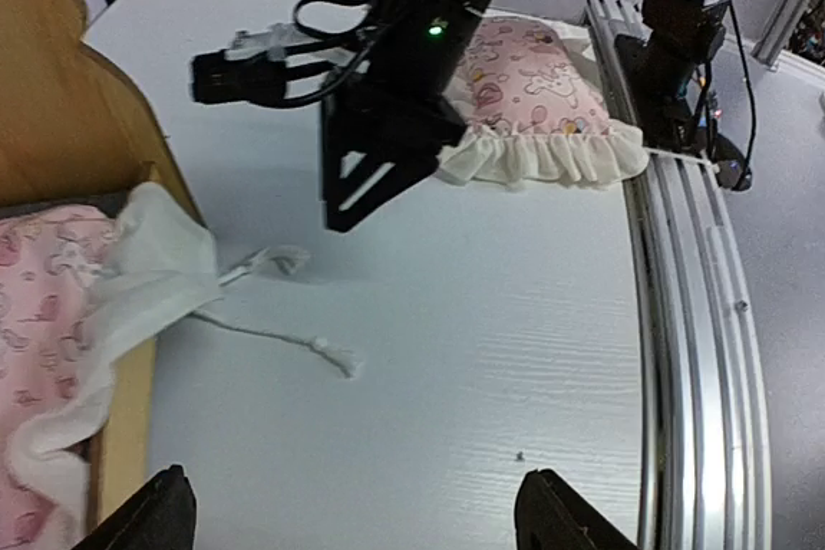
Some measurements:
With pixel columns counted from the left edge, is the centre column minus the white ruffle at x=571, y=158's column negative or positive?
negative
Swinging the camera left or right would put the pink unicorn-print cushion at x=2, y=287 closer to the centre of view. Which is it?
left
